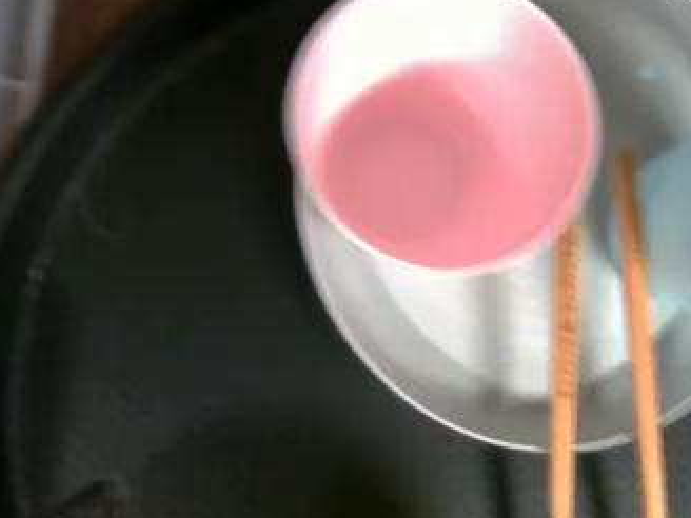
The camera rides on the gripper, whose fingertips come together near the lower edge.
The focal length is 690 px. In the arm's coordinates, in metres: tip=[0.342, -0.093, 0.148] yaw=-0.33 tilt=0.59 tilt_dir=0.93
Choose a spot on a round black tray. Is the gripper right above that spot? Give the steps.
Round black tray: at (156, 369)
Spot straight below the gripper: (342, 403)
Error right in the picture ≈ -0.063 m
Error up in the picture ≈ 0.012 m
Picture right, in the arm's axes = (cos(yaw), sin(yaw)) = (cos(-0.33), sin(-0.33)) = (0.946, -0.324)
Picture up, in the arm's axes = (-sin(yaw), cos(yaw)) = (0.324, 0.946)
Move = error right × picture right + error up × picture up = -0.063 × (0.946, -0.324) + 0.012 × (0.324, 0.946) = (-0.056, 0.032) m
New position = tip + move = (0.342, -0.093) + (-0.056, 0.032) = (0.286, -0.061) m
Length of the move = √((-0.056)² + 0.032²) = 0.064 m
Lined up (within 0.02 m)? 0.064 ≥ 0.02, so no
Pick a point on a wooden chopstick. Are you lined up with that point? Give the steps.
Wooden chopstick: at (628, 211)
Spot straight below the gripper: (342, 403)
Error right in the picture ≈ 0.094 m
Error up in the picture ≈ 0.067 m
Picture right, in the arm's axes = (cos(yaw), sin(yaw)) = (cos(-0.33), sin(-0.33)) = (0.946, -0.324)
Picture up, in the arm's axes = (-sin(yaw), cos(yaw)) = (0.324, 0.946)
Move = error right × picture right + error up × picture up = 0.094 × (0.946, -0.324) + 0.067 × (0.324, 0.946) = (0.111, 0.033) m
New position = tip + move = (0.342, -0.093) + (0.111, 0.033) = (0.453, -0.060) m
Length of the move = √(0.111² + 0.033²) = 0.116 m
Lined up (within 0.02 m)? 0.116 ≥ 0.02, so no
